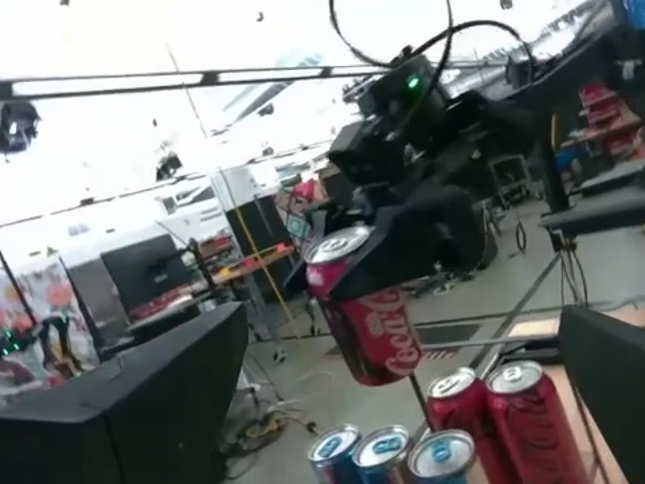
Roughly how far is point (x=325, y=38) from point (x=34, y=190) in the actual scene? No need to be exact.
Around 295 cm, point to point.

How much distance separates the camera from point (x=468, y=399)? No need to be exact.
41 cm.

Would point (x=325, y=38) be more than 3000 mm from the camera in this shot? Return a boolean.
True

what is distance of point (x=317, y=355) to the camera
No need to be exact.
Maybe 396 cm.

